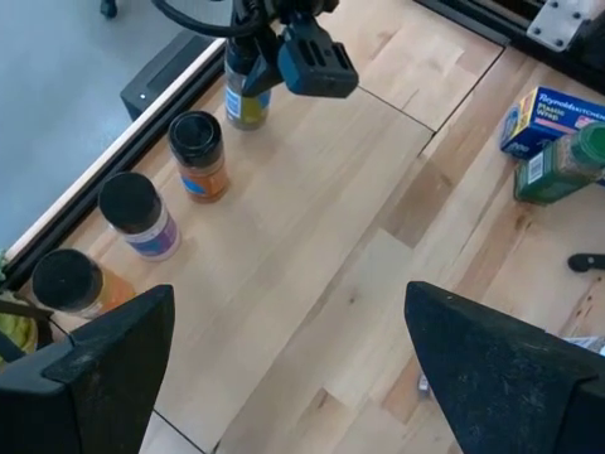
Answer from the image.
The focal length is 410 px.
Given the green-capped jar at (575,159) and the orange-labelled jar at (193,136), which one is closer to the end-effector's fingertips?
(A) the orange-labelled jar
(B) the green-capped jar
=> A
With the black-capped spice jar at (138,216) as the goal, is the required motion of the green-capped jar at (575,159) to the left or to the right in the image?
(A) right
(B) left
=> B
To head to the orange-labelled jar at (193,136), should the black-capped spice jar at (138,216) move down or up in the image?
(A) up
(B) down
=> A
